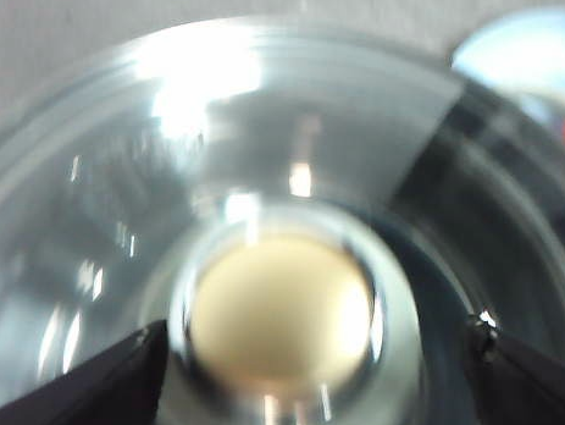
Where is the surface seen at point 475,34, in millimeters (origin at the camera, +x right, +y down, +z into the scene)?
(133, -123, 379)

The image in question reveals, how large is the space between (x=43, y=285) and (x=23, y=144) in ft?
0.176

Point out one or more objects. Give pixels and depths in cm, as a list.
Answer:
- knob (282,312): 11.4 cm

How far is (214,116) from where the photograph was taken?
0.708ft

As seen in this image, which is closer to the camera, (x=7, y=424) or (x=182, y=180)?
(x=7, y=424)

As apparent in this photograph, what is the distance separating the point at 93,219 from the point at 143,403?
0.123 m

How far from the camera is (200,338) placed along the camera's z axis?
0.114m

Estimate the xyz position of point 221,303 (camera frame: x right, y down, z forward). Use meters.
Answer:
(-0.013, 0.019, 0.115)

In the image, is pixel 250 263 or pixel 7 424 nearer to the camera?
pixel 7 424

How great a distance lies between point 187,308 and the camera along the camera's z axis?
117mm

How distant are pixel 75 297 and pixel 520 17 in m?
0.322

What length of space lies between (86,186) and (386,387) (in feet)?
0.464

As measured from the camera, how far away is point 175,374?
0.123 meters

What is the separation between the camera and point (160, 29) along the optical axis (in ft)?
1.246

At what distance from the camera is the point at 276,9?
38.7 centimetres

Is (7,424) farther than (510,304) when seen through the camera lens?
No

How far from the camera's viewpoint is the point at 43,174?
0.676ft

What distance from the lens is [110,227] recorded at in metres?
0.228
